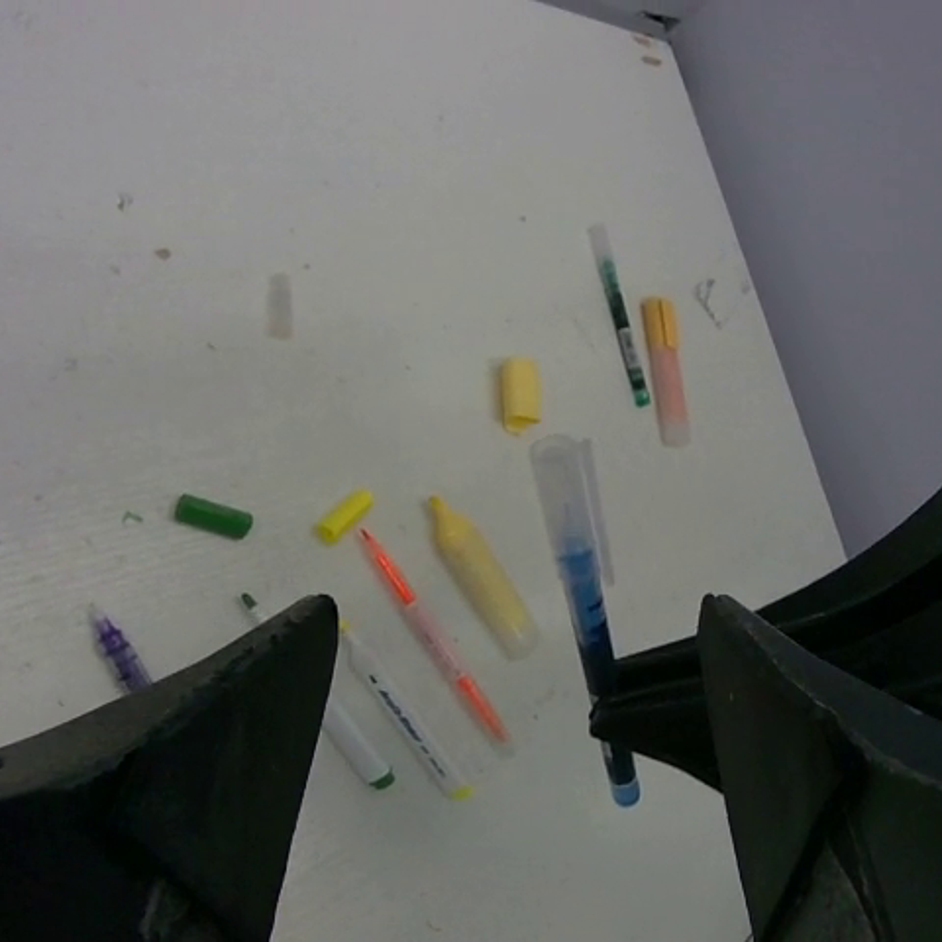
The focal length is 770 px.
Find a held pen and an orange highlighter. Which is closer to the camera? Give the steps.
Held pen: at (585, 609), depth ≈ 20.2 cm
Orange highlighter: at (664, 367), depth ≈ 58.8 cm
Comparison: 20.2 < 58.8
Closer to the camera: held pen
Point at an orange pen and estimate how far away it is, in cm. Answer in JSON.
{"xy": [430, 638], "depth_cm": 39.5}
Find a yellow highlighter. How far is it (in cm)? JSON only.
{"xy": [479, 574], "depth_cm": 42.2}
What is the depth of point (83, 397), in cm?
31.5
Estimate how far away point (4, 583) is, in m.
0.283
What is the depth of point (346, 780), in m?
0.353
